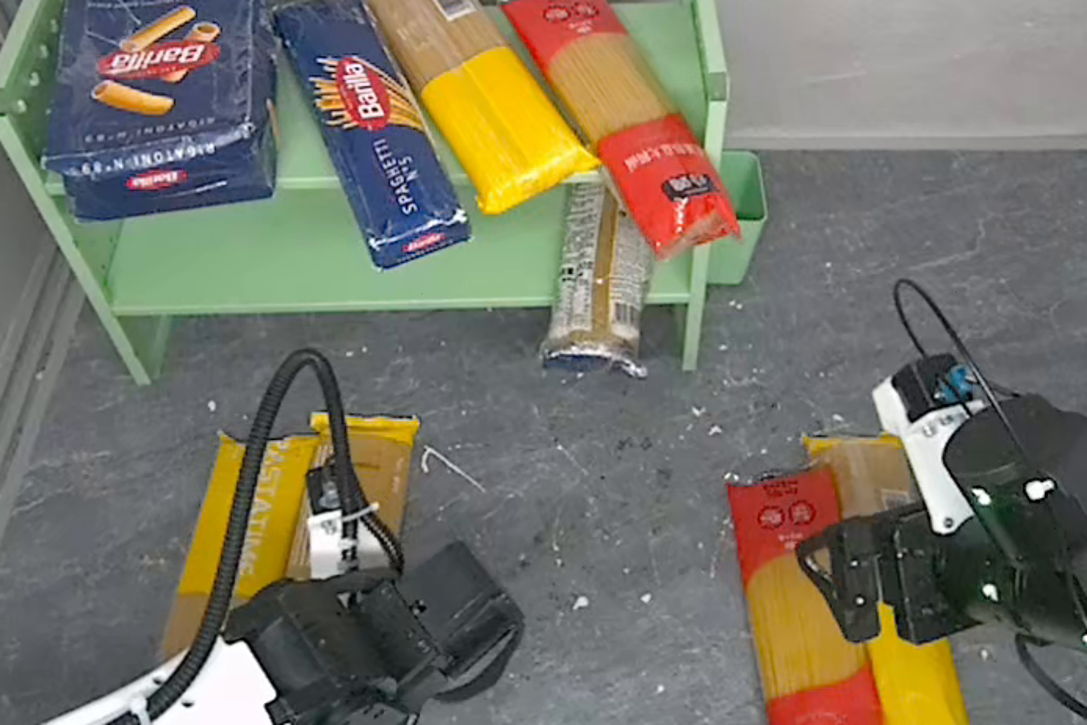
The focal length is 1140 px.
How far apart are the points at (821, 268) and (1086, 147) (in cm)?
36.3
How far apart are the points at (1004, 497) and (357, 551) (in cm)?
38.5
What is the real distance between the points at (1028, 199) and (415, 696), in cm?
84.8
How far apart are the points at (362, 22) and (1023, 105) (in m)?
0.737
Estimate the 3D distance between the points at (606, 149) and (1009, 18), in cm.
55.0
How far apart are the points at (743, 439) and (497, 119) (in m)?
0.377
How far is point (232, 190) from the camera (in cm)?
80.0
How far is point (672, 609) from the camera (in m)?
0.907
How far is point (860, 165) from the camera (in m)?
1.213
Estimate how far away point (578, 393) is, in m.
1.041
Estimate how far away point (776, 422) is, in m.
1.018
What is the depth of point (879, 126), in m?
1.261
